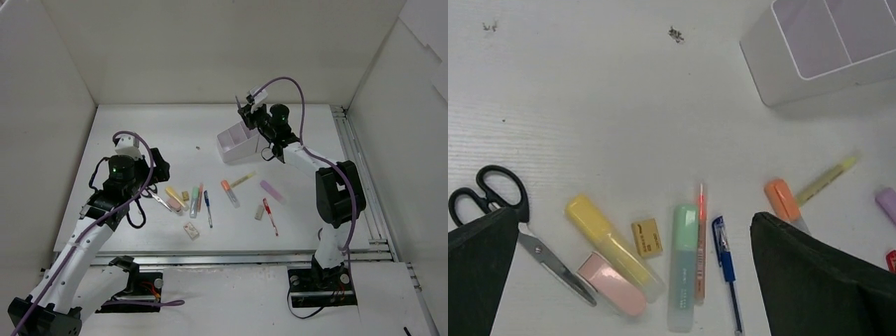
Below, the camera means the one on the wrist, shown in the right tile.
1. Which sits in front relative to the camera, the black scissors at [492, 197] or point [727, 68]?
The black scissors at [492, 197].
2. Guess how far point [880, 332] is from the lens.
7.0 centimetres.
3. Is point [725, 253] less than 30 centimetres from the camera? (yes/no)
No.
